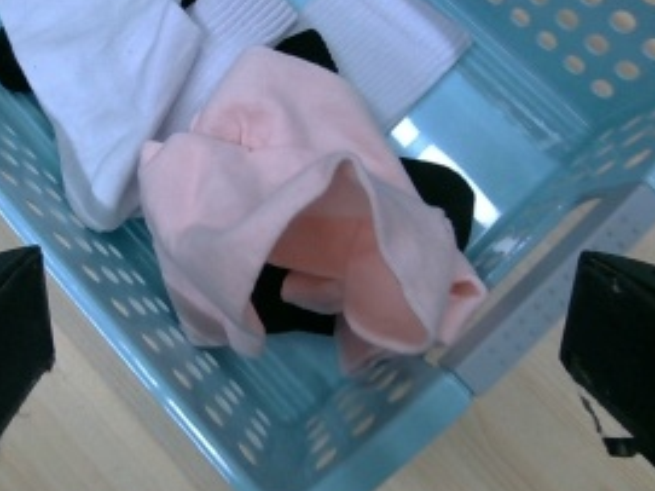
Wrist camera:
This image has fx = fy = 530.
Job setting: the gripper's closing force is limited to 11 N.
Q: Please report the distance between the lens and the point at column 632, row 230. I need it in cm. Just the number.
A: 16.1
Q: Judging from the image, how far is the basket at column 267, row 451 from the point at column 561, row 163? I need it in cm. Just the number.
A: 17.5
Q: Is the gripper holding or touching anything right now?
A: No, the gripper's jaws are open and not holding anything.
Q: Tell me whether the basket at column 267, row 451 is closer to the camera than the point at column 561, row 163. Reply YES or NO.
A: YES
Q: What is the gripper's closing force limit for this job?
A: The closing force limit is 11 N.
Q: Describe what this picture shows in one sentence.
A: A blue plastic basket with holes in its sides sits on a light wood-look surface, holding pink, white and black fabric items, with dark gripper jaws at the left and right edges.
Q: Estimate the camera's range to the point at column 117, row 260. I need it in cm. Just the number.
A: 20.1
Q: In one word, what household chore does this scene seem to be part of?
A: Laundry
